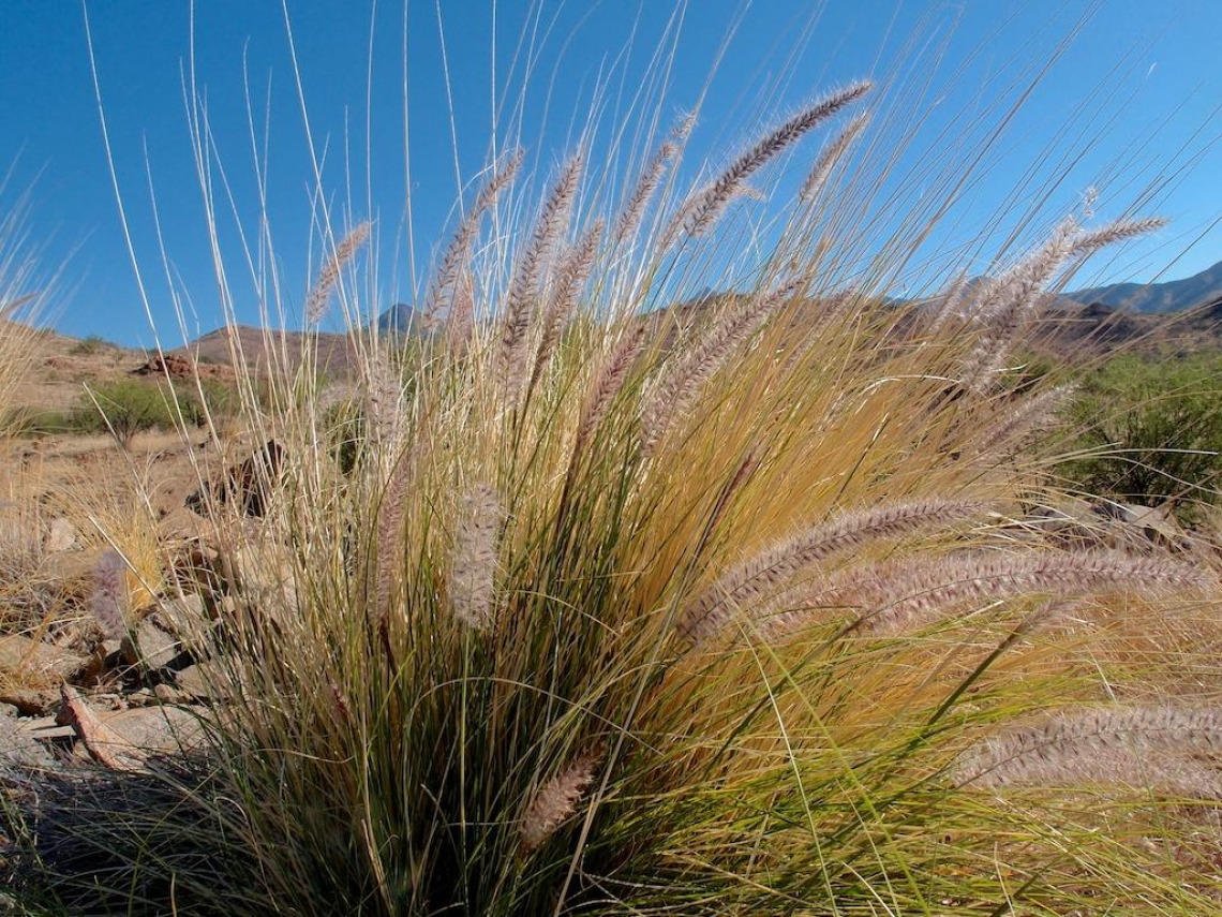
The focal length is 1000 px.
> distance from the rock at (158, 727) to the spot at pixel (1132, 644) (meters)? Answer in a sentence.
As the crow flies, the rock at (158, 727) to the spot at pixel (1132, 644) is 2.248 meters.
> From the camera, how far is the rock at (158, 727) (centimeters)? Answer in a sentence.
The rock at (158, 727) has a depth from the camera of 230.0 centimeters.
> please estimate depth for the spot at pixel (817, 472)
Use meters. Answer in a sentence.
From the lens, the spot at pixel (817, 472) is about 1.839 meters away.
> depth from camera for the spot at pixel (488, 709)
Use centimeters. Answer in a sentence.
Looking through the camera, the spot at pixel (488, 709) is about 145.6 centimeters away.
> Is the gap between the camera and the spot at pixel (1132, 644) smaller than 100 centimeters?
No.
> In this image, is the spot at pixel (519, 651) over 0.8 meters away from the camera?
Yes.
